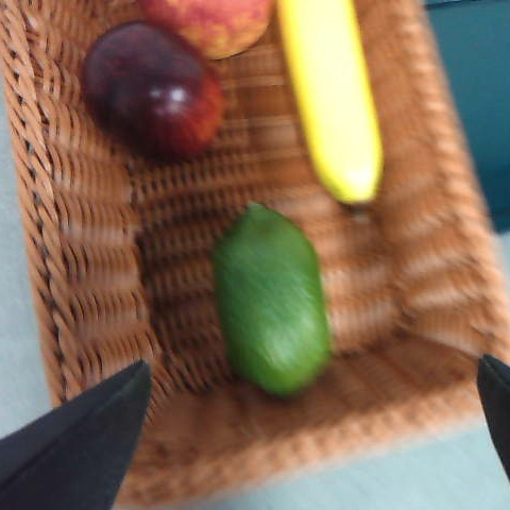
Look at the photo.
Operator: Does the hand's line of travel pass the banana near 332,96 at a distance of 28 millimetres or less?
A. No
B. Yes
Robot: A
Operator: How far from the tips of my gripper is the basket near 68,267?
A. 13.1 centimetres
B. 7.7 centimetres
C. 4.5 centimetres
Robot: A
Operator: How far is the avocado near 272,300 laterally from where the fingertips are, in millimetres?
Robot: Left by 20 millimetres
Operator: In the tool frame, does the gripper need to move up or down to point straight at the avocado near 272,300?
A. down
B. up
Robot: A
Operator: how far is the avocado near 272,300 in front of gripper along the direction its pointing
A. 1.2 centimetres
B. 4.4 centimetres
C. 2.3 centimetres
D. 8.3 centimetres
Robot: D
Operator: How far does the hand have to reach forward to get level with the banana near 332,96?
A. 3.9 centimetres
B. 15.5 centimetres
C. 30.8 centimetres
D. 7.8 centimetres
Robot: B
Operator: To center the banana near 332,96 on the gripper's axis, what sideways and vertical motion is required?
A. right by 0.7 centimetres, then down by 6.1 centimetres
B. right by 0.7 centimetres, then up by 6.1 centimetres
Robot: B
